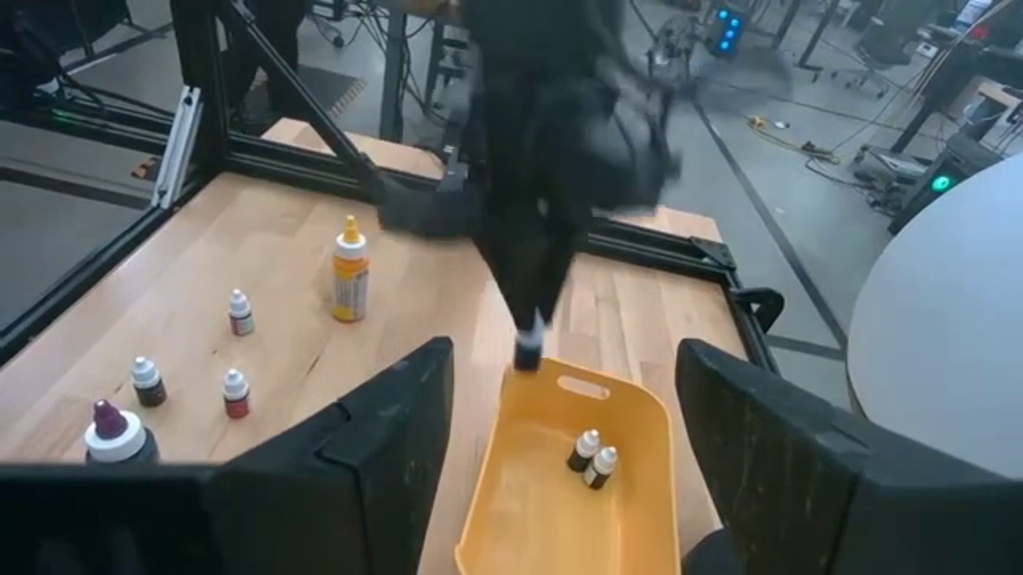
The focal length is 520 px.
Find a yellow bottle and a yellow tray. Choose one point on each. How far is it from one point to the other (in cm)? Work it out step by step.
Yellow bottle: at (349, 246), depth ≈ 48.7 cm
Yellow tray: at (549, 526), depth ≈ 41.6 cm
Offset in the image plane ≈ 29.5 cm
Depth offset = 48.7 - 41.6 = 7.1 cm
Distance = √(offset in the image plane² + depth offset²) = √(29.5² + 7.1²) = 30.3 cm
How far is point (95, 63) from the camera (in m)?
2.54
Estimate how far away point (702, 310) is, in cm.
69.6
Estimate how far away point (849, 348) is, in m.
0.25
